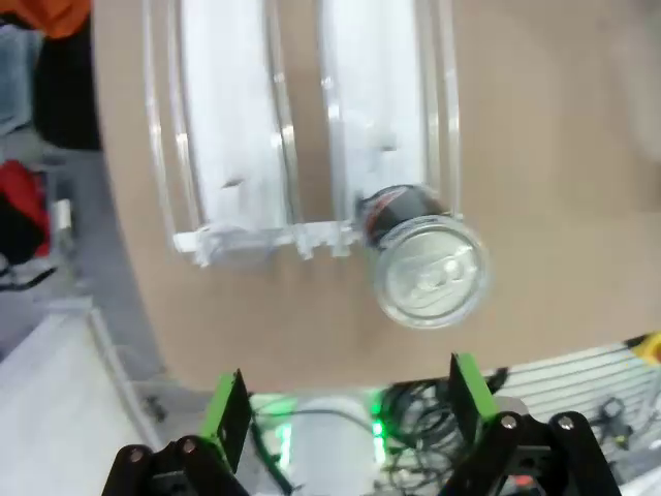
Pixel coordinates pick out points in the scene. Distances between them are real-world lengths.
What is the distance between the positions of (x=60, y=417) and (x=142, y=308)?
0.576 m

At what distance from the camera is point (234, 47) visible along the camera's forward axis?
24.5cm

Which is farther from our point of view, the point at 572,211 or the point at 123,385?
the point at 123,385

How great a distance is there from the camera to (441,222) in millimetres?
162

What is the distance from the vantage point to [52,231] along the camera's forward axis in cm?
106.8

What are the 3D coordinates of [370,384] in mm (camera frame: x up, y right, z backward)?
(-124, 34, -381)

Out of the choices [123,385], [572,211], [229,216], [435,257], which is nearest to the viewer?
[435,257]

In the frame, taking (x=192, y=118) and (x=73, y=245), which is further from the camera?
(x=73, y=245)

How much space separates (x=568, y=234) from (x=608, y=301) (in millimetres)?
117

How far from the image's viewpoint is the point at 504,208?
1.013ft

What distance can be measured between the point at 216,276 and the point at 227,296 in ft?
0.071

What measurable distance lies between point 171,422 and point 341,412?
146.9cm

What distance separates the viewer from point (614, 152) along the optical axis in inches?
11.33

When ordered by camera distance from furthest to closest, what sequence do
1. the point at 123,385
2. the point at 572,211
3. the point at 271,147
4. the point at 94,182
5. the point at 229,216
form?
1. the point at 123,385
2. the point at 94,182
3. the point at 572,211
4. the point at 271,147
5. the point at 229,216

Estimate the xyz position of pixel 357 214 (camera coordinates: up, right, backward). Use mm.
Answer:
(43, 16, -299)

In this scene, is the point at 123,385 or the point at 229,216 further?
the point at 123,385

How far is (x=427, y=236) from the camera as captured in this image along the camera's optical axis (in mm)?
163

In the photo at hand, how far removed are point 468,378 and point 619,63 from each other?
1.178ft

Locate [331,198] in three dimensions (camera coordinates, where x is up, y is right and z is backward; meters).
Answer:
(0.056, -0.006, -0.298)

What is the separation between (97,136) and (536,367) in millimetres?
1038

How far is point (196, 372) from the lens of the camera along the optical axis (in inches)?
14.65

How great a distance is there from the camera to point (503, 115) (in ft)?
0.907

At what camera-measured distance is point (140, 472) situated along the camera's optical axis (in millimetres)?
81
